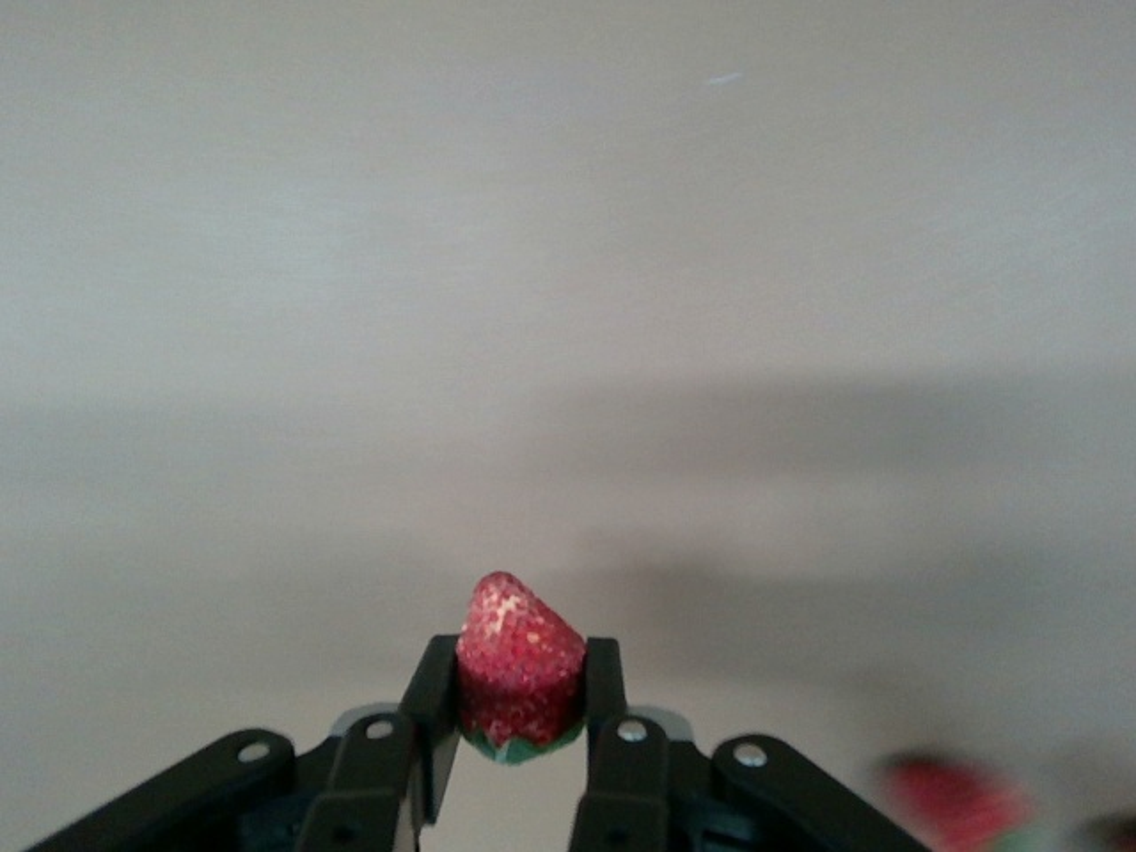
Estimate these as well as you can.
- the small red strawberry at pixel x=519, y=652 grasp width: 25 millimetres.
